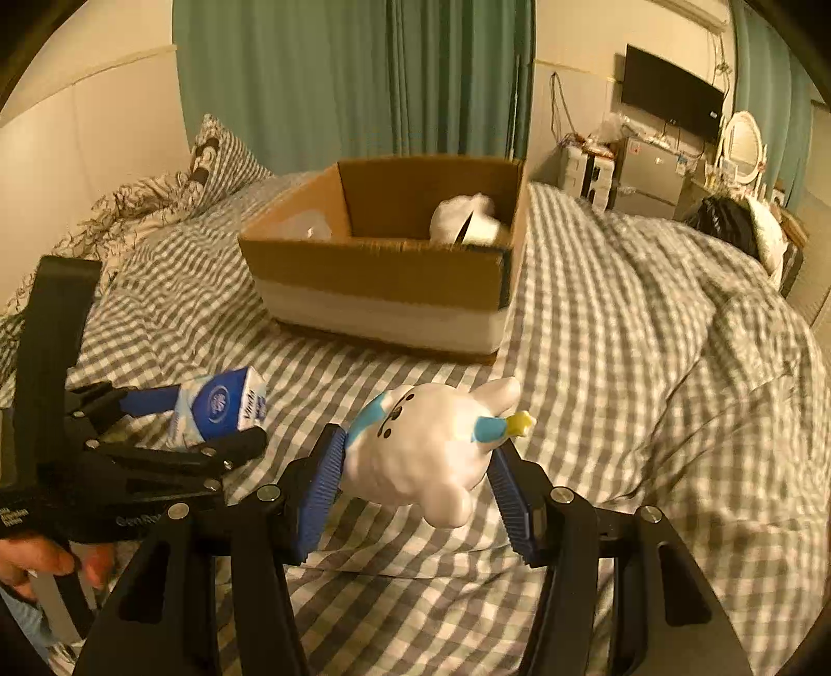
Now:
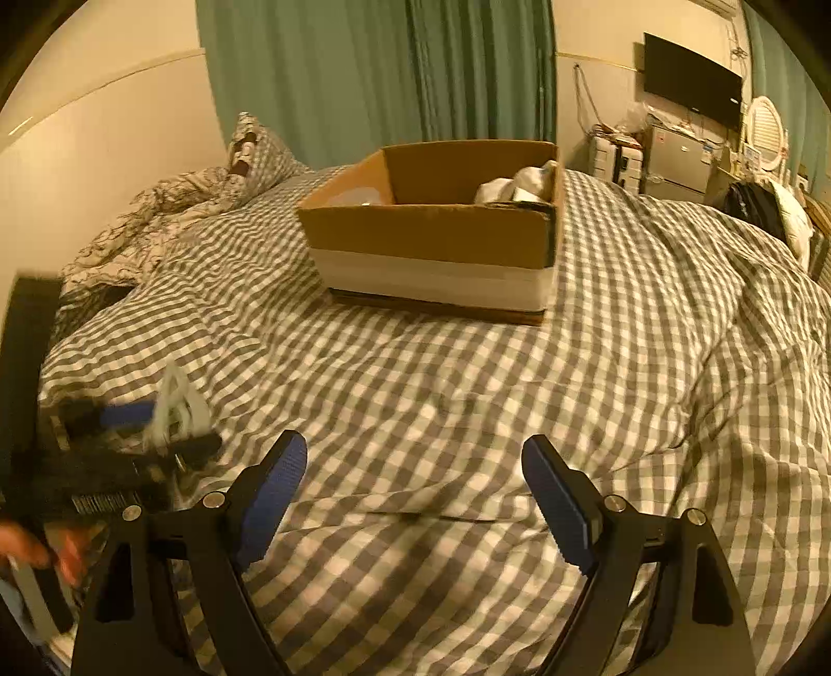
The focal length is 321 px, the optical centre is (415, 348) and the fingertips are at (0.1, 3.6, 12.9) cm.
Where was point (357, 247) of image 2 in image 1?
[299, 281]
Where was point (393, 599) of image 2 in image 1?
[334, 653]
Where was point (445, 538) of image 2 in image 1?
[383, 596]
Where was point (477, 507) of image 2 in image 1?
[415, 567]
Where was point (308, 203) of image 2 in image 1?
[253, 229]
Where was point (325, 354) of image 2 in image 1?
[269, 393]
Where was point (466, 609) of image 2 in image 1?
[405, 662]
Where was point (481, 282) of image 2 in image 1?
[429, 321]
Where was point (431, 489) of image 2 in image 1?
[368, 551]
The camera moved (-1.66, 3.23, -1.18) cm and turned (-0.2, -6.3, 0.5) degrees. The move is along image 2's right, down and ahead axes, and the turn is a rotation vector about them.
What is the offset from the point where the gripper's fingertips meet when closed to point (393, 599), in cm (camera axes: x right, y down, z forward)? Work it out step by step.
Same point in image 1: (334, 653)
Lens distortion: too large to triangulate
Depth ≈ 11.7 cm
Right of the camera ≈ -1.0 cm
Down from the camera ≈ 11.8 cm
From the fingertips = (right, down, depth) - fingertips = (-1.0, 11.8, 11.7) - (0.1, 3.6, 12.9) = (-1.1, 8.2, -1.2) cm
Between the fingers? no
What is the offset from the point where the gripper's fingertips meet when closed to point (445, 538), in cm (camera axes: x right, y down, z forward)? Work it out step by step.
Same point in image 1: (383, 596)
Lens distortion: too large to triangulate
Depth ≈ 14.6 cm
Right of the camera ≈ 1.6 cm
Down from the camera ≈ 9.9 cm
From the fingertips = (right, down, depth) - fingertips = (1.6, 9.9, 14.6) - (0.1, 3.6, 12.9) = (1.5, 6.3, 1.7) cm
Between the fingers? no
